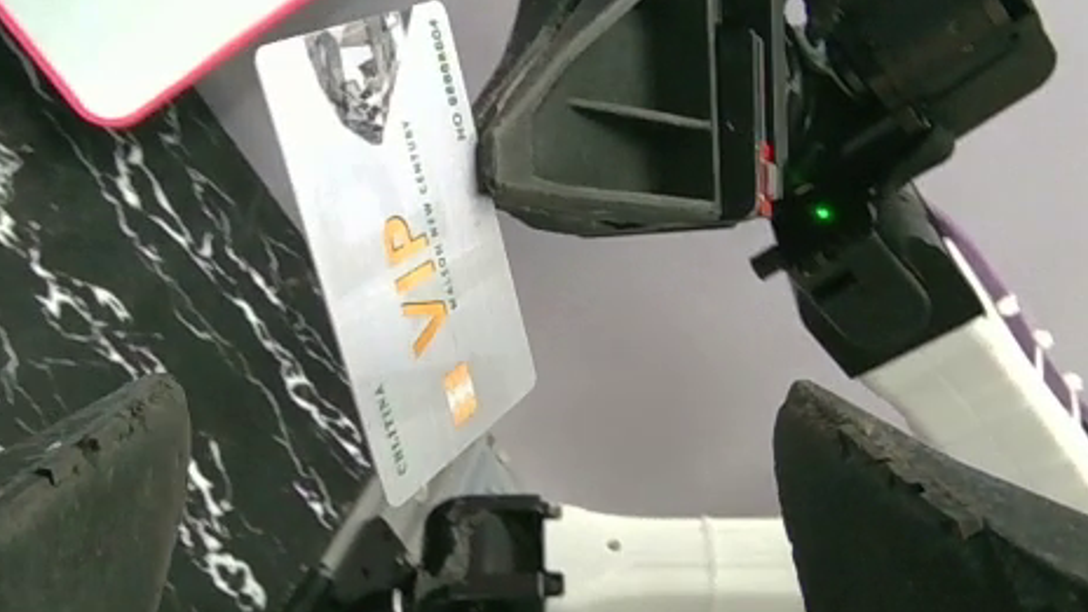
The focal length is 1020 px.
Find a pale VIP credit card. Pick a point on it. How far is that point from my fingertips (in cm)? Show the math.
Where the fingertips would meet: pixel (477, 388), depth: about 14.9 cm
Pale VIP credit card: pixel (362, 83), depth: about 18.1 cm
Ahead = object depth - fingertip depth = 18.1 - 14.9 = 3.2 cm
Right of the fingertips: about -2.1 cm
Down from the fingertips: about -5.1 cm
Straight-line distance = sqrt(ahead^2 + right^2 + down^2) = sqrt(3.2^2 + (-2.1)^2 + (-5.1)^2) = 6.4 cm
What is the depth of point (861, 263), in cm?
37.0
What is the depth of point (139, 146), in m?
0.667
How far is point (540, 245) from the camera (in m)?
0.778
